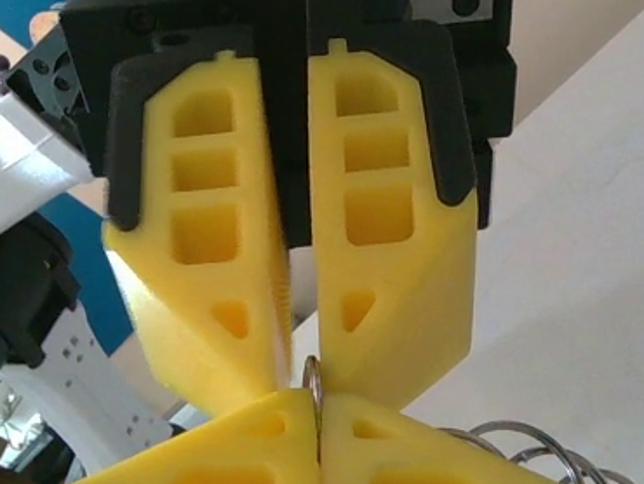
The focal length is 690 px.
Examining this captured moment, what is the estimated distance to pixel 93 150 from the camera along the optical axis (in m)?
0.16

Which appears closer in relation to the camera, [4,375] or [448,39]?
[448,39]

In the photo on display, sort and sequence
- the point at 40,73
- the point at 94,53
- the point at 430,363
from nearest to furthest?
the point at 430,363, the point at 94,53, the point at 40,73

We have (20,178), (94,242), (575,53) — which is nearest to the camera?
(20,178)

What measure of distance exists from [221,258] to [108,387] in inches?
18.68

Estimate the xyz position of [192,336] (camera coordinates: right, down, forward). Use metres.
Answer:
(-0.018, 0.013, 0.099)

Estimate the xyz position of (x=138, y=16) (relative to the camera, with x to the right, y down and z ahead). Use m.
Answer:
(-0.037, -0.045, 0.134)

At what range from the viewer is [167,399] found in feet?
3.29

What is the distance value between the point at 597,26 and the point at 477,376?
432 millimetres

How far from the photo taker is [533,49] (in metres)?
0.75

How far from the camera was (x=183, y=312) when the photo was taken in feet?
0.33

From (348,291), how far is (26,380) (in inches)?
17.37

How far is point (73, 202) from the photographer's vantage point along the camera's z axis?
2.773 ft

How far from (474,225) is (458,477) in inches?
1.70

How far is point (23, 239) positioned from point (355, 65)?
0.37 m

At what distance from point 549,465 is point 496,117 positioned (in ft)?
1.14

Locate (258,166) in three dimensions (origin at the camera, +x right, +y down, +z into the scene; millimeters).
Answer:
(-10, -12, 110)

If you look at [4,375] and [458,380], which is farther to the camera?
[458,380]

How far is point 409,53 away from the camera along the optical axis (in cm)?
12.0

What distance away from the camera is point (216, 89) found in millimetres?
118

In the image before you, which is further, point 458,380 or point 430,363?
point 458,380

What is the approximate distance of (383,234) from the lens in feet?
0.36

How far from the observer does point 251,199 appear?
10.6cm
